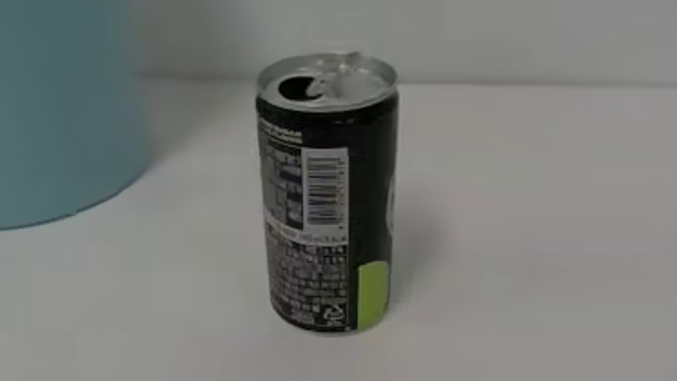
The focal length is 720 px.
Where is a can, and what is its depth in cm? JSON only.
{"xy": [325, 144], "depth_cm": 24.5}
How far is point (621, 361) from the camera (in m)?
0.27
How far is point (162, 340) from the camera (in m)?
0.30
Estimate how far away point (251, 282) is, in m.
0.33
